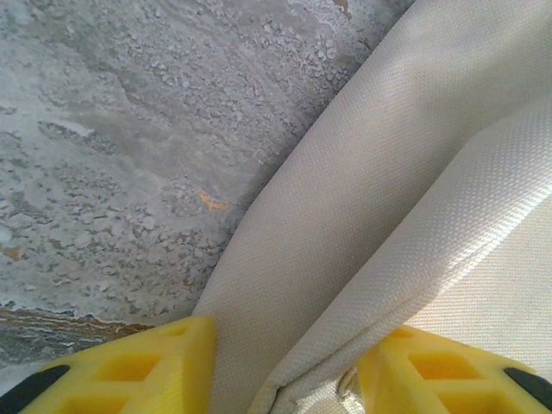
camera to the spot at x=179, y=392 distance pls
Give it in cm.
6.6 cm
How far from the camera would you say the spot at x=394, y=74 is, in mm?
103 mm
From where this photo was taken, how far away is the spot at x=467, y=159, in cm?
8.0 cm
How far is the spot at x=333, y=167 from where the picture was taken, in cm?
9.8 cm
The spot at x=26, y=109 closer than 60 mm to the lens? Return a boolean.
false
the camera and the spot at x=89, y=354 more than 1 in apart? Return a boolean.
true
